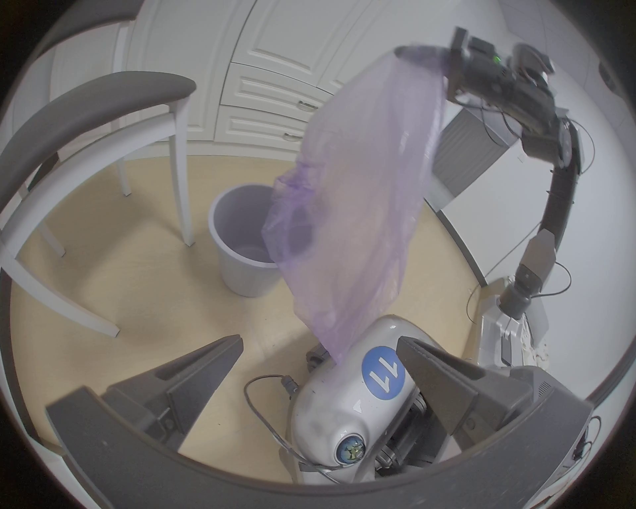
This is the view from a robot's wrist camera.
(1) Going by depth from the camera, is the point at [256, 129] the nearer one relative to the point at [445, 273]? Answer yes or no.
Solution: yes
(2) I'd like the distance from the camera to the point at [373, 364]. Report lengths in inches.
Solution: 10.0 in
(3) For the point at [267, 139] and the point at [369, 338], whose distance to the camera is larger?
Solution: the point at [267, 139]
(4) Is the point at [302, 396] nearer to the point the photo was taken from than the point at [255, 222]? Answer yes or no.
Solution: yes
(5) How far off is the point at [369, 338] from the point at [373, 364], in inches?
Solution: 2.1 in
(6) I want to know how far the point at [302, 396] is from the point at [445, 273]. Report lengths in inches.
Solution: 55.3 in
